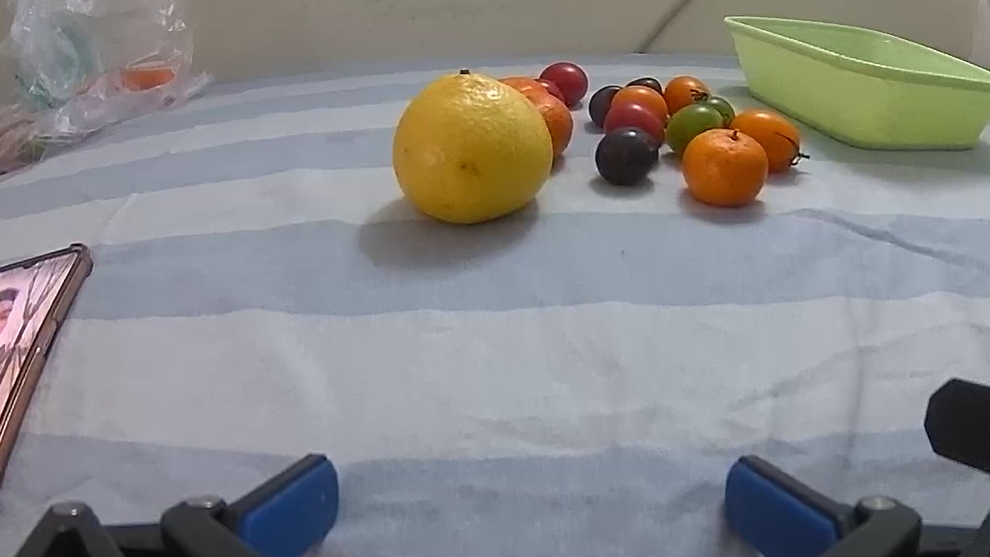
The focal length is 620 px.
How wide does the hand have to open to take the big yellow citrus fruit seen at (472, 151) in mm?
63 millimeters
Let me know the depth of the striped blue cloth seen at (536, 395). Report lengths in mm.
177 millimeters
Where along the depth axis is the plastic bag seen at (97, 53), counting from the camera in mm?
447 millimeters
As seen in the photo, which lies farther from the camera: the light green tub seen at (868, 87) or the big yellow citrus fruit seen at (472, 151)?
the light green tub
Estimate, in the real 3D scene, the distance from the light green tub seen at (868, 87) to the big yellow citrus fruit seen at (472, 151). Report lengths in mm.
227 millimeters
